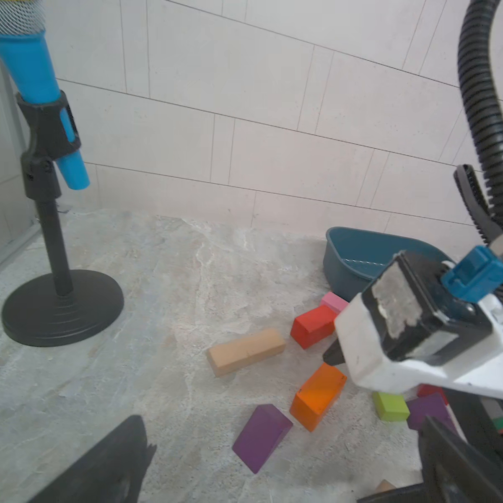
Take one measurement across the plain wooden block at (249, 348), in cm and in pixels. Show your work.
Real span ≈ 9.2 cm
Opposite edges: (210, 363), (281, 337)
Apparent span = √((281 - 210)² + (363 - 337)²) = 76 px
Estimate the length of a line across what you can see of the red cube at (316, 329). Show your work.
Real span ≈ 4.1 cm
Opposite edges: (307, 312), (322, 339)
Apparent span = √((322 - 307)² + (339 - 312)²) = 31 px
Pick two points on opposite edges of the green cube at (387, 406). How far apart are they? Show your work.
Real span ≈ 3.5 cm
Opposite edges: (375, 406), (407, 406)
Apparent span = 407 - 375 = 32 px
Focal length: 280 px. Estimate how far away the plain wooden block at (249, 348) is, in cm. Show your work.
Distance from the camera = focal length · real span / apparent span = 280 · 9.2 / 76 = 33.9 cm
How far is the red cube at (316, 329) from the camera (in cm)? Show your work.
Distance from the camera = focal length · real span / apparent span = 280 · 4.1 / 31 = 37.0 cm
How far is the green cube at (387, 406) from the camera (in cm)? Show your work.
Distance from the camera = focal length · real span / apparent span = 280 · 3.5 / 32 = 30.6 cm
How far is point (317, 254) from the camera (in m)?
0.60
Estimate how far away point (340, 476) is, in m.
0.26
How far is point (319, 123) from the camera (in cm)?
59.7
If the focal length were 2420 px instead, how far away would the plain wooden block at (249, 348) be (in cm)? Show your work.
Distance from the camera = focal length · real span / apparent span = 2420 · 9.2 / 76 = 292.9 cm
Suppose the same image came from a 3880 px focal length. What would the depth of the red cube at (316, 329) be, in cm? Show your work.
Distance from the camera = focal length · real span / apparent span = 3880 · 4.1 / 31 = 513.2 cm
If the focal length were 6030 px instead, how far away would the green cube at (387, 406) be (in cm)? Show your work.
Distance from the camera = focal length · real span / apparent span = 6030 · 3.5 / 32 = 659.5 cm
